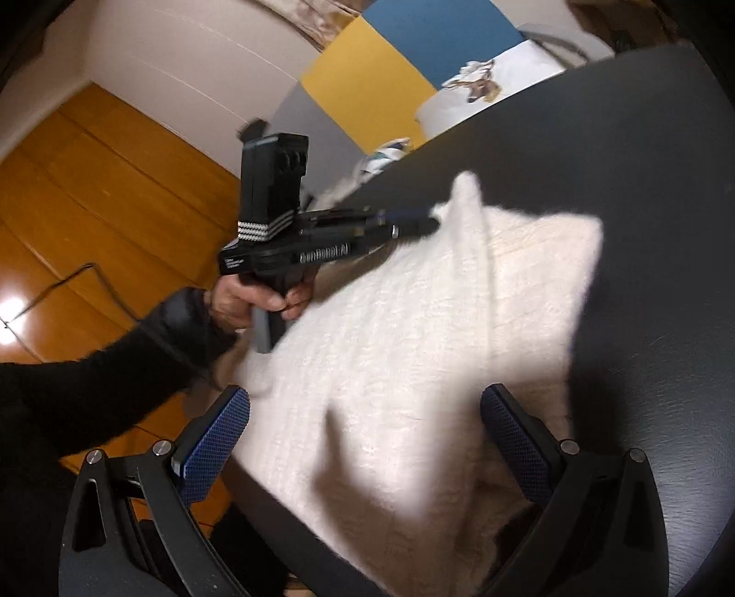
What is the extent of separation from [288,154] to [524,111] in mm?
301

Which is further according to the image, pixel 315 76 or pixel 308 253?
pixel 315 76

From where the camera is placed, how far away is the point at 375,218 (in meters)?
0.234

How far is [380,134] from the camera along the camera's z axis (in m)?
0.941

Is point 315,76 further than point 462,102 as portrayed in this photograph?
Yes

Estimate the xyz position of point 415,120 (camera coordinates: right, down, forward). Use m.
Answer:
(0.194, -0.670, 0.849)

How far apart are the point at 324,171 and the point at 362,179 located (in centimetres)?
42.8

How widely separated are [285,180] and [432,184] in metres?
0.198

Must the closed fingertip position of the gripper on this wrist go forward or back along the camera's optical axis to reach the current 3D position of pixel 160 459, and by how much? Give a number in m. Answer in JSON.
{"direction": "back", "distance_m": 0.071}

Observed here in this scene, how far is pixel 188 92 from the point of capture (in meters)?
1.062

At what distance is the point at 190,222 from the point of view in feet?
4.259

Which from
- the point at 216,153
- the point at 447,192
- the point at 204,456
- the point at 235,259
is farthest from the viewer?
the point at 216,153

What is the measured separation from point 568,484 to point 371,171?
91.5 cm

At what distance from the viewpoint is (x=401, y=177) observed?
0.406m

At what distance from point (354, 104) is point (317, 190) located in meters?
0.495

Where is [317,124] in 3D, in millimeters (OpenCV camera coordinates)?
(-185, -763, 1003)

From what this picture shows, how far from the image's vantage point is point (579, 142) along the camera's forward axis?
0.534 ft

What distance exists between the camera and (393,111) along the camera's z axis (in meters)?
0.848

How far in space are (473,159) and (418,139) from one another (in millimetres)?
772

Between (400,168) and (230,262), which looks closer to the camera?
(230,262)

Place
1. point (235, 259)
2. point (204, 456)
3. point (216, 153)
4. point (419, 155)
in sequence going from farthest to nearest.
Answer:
point (216, 153) > point (419, 155) > point (235, 259) > point (204, 456)

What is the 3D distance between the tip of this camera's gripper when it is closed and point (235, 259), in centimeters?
15.8

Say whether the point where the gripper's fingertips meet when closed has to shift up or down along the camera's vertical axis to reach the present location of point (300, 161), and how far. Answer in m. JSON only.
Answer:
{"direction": "up", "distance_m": 0.150}

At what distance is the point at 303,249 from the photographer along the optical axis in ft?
0.723

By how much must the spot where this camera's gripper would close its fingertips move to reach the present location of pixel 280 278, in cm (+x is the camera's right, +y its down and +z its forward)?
(-7.4, -6.2, 11.9)

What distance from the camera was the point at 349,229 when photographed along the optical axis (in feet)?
0.711

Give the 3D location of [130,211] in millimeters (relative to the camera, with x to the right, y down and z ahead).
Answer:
(-1208, -495, 1044)
